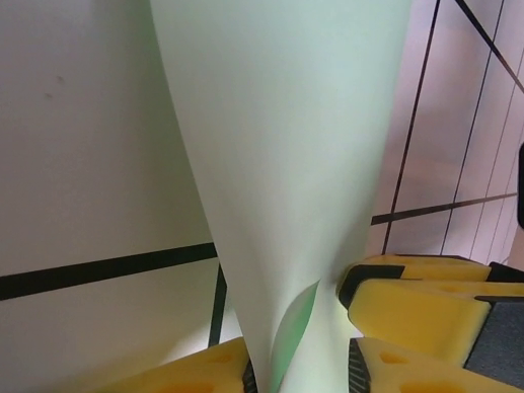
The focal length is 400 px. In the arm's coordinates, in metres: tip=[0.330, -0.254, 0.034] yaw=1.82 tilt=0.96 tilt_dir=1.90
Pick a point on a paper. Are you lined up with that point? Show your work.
Paper: at (282, 54)
Spot straight below the gripper: (240, 320)
Gap right in the picture ≈ 0.019 m
Gap up in the picture ≈ 0.064 m
Picture right, in the arm's axes = (cos(yaw), sin(yaw)) = (cos(1.82), sin(1.82)) = (-0.247, 0.969)
Picture up, in the arm's axes = (-sin(yaw), cos(yaw)) = (-0.969, -0.247)
Move = gap right × picture right + gap up × picture up = 0.019 × (-0.247, 0.969) + 0.064 × (-0.969, -0.247) = (-0.067, 0.003) m
Goal = tip + move = (0.330, -0.254) + (-0.067, 0.003) = (0.263, -0.251) m
Length of the move = √((-0.067)² + 0.003²) = 0.067 m
Lined up (within 0.02 m)? 0.067 ≥ 0.02, so no
